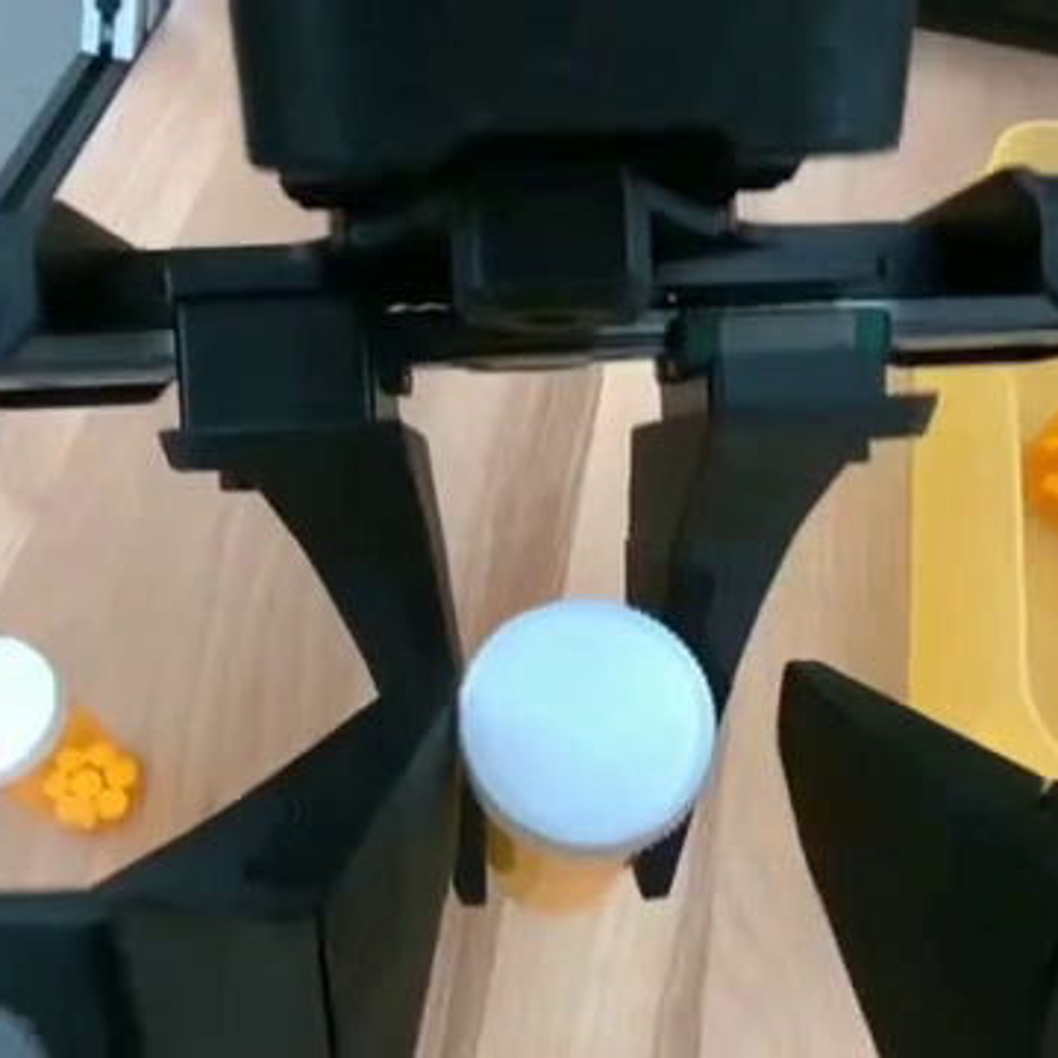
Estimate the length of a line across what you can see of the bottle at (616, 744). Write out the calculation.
Actual size ≈ 2.4 cm
Edge pixels: (468, 780), (714, 721)
Apparent size = √((714 − 468)² + (780 − 721)²) = 253 px
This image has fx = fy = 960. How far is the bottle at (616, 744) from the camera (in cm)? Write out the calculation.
Depth = focal length × actual size ÷ apparent size = 960 × 2.4 ÷ 253 = 9.1 cm
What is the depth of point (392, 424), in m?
0.118
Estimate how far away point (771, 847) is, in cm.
22.7
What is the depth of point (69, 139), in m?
0.316
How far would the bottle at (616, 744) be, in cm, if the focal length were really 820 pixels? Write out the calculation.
Depth = focal length × actual size ÷ apparent size = 820 × 2.4 ÷ 253 = 7.8 cm
